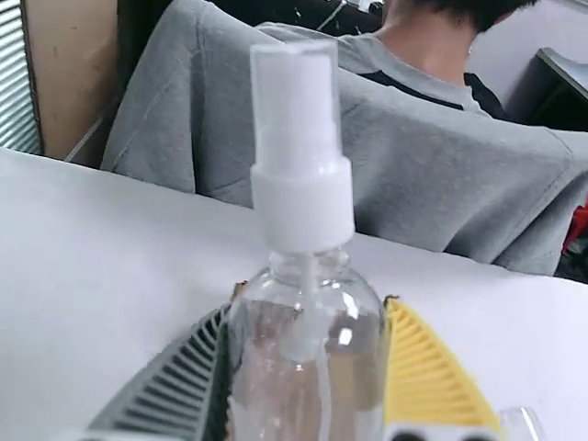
Pixel (250, 371) and pixel (549, 234): which one is nearer to the camera? Answer in JSON. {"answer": "pixel (250, 371)"}
What depth would a depth sensor at the camera report for pixel (216, 369) in inches? Answer in JSON. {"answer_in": 3.7}
From the camera, how far is pixel (58, 167) in inches? Answer in JSON. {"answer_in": 17.3}
nearer the camera? pixel (311, 135) or pixel (209, 107)
Answer in JSON. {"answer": "pixel (311, 135)"}
